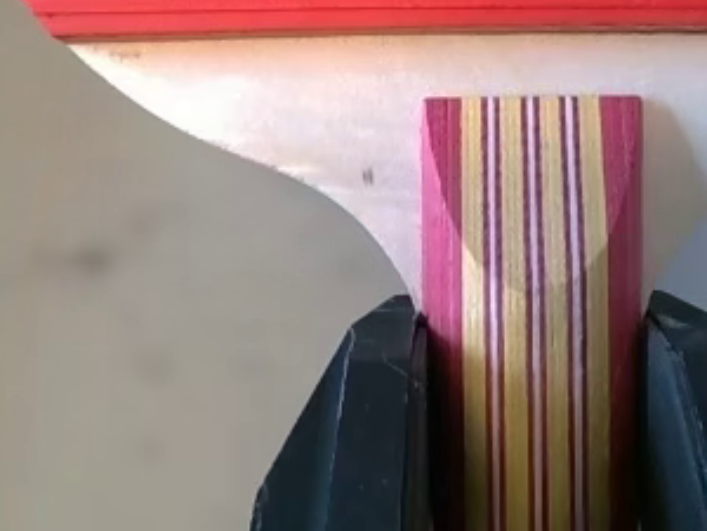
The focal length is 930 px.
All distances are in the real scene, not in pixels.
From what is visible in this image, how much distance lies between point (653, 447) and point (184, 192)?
0.340 ft

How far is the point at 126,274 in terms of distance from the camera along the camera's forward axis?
0.563 feet

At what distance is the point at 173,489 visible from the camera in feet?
0.528

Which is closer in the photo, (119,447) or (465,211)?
(465,211)

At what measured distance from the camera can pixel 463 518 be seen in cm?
10.7

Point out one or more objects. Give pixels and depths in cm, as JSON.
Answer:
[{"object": "striped wooden handle", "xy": [529, 246], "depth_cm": 10.5}]

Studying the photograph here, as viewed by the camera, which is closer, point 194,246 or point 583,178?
point 583,178

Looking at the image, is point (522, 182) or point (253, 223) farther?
point (253, 223)

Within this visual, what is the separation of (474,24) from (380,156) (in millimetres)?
19

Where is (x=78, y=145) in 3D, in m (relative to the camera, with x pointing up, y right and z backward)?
(0.022, -0.050, -0.179)

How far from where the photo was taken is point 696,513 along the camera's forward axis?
0.271 ft

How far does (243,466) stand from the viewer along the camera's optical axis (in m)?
0.162

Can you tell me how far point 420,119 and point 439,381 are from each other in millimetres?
31

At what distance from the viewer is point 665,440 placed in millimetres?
96

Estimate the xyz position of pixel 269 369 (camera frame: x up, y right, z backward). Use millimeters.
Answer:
(-18, -14, -166)

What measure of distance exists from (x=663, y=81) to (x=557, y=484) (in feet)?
0.161

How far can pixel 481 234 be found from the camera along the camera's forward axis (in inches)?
4.19

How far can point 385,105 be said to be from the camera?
0.369ft
